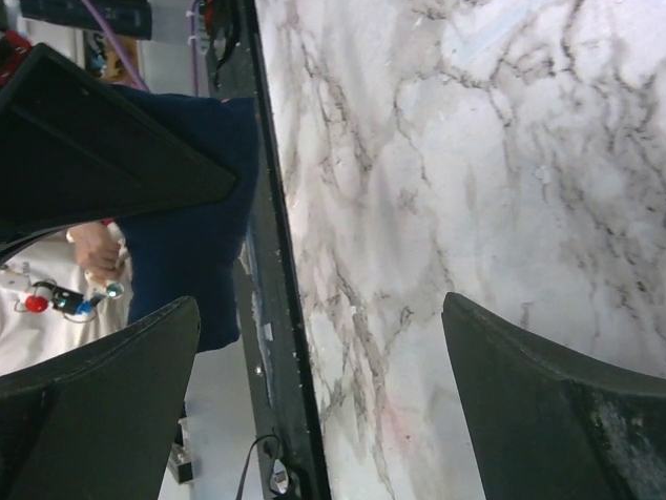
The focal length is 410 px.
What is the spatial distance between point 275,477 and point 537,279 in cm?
32.8

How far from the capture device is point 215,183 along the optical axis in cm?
17.7

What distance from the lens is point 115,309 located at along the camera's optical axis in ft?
3.605

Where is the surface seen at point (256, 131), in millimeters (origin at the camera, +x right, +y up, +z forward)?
(-34, 52, 183)

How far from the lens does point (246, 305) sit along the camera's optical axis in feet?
1.416

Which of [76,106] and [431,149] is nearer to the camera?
[76,106]

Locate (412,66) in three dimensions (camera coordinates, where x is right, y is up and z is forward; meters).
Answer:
(0.040, 0.091, 0.205)

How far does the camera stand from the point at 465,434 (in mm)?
191

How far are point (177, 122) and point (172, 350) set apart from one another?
0.314ft

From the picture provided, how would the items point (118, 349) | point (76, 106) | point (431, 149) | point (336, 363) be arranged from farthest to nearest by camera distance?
point (336, 363)
point (431, 149)
point (76, 106)
point (118, 349)

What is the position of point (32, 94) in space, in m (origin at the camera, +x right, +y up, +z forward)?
(-0.105, 0.055, 0.144)

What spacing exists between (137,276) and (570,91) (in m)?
0.179

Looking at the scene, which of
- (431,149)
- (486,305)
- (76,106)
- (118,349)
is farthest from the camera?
(431,149)

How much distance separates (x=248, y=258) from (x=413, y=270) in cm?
24.1

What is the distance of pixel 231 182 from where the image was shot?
180 mm

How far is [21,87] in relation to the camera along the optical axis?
13.8cm

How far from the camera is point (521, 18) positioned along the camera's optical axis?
15.3cm

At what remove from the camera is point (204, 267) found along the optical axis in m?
0.175

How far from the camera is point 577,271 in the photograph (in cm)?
14.2

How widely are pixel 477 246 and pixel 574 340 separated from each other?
0.053m

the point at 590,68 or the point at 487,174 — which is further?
the point at 487,174

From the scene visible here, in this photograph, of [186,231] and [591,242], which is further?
[186,231]
